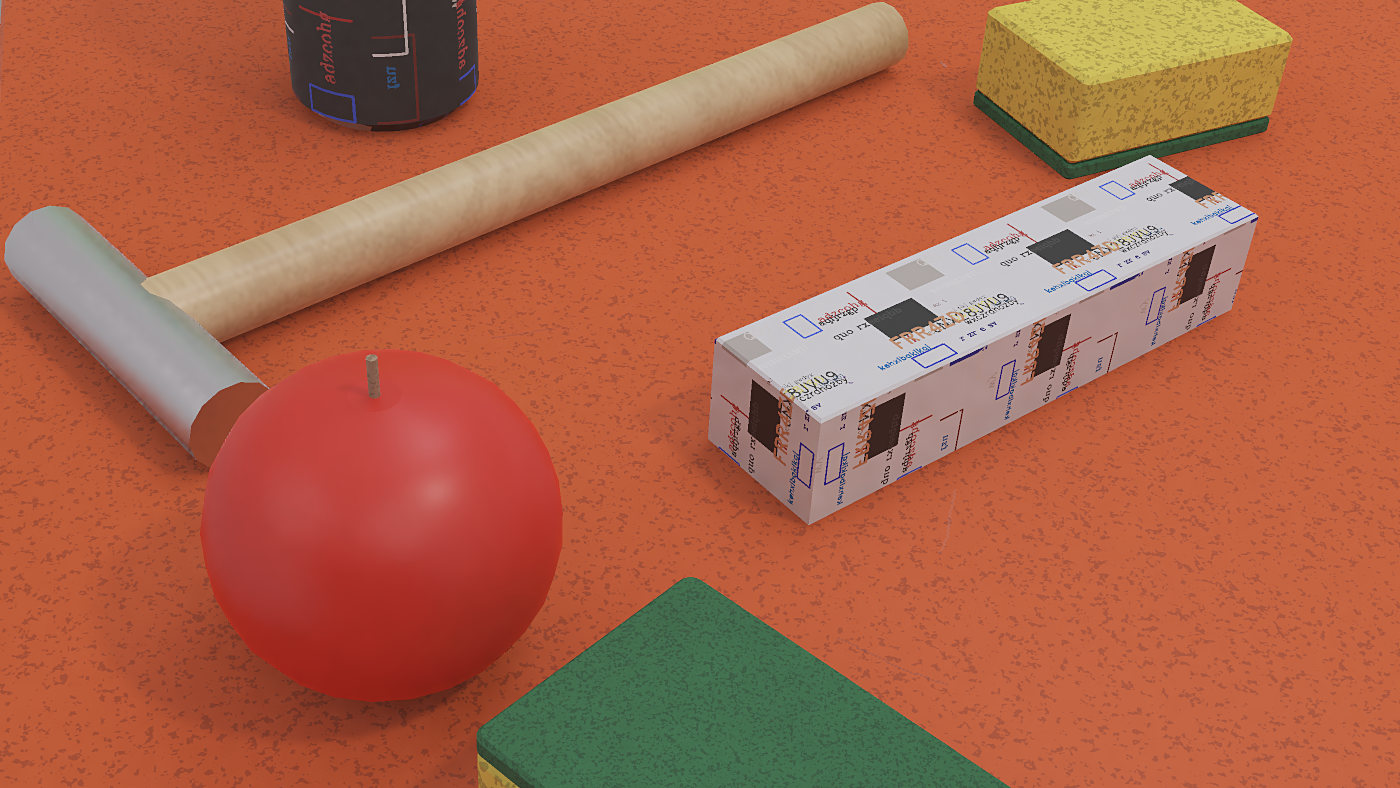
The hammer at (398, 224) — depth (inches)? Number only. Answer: 21.0
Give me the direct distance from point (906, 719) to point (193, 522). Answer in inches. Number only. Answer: 7.8
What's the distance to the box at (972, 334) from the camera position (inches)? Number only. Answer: 18.7
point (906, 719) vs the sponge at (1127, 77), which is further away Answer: sponge at (1127, 77)
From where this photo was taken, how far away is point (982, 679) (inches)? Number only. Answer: 16.7
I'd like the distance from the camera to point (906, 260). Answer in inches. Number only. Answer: 19.8
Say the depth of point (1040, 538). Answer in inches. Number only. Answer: 18.4
